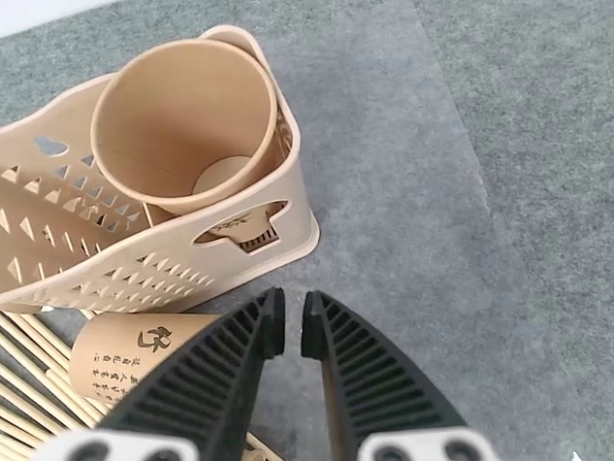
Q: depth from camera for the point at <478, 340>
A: It's roughly 29.8 centimetres from the lens.
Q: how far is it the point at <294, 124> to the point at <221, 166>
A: That's roughly 9.2 centimetres.
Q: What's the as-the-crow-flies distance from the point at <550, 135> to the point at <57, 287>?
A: I get 34.0 centimetres.
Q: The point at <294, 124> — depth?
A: The camera is 17.3 centimetres from the point at <294, 124>.
